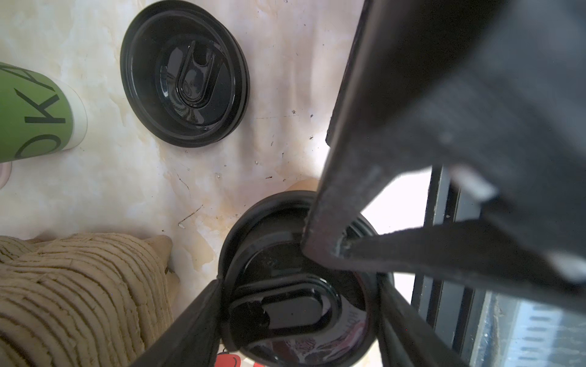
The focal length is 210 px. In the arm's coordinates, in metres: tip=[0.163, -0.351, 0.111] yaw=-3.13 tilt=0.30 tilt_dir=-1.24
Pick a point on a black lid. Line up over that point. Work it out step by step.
Black lid: at (186, 82)
Where the gripper would land: (295, 292)
Error right in the picture ≈ -0.095 m
Error up in the picture ≈ 0.106 m
Picture right, in the arm's axes = (cos(yaw), sin(yaw)) = (cos(-3.13), sin(-3.13)) = (-1.000, -0.012)
Picture up, in the arm's axes = (-sin(yaw), cos(yaw)) = (0.012, -1.000)
Move = error right * picture right + error up * picture up = -0.095 * (-1.000, -0.012) + 0.106 * (0.012, -1.000) = (0.096, -0.105) m
Target = tip + move = (0.163, -0.351) + (0.096, -0.105) = (0.259, -0.456) m
Distance to move = sqrt(0.096^2 + (-0.105)^2) = 0.142 m
Lined up already (within 0.02 m)? 0.142 >= 0.02, so no
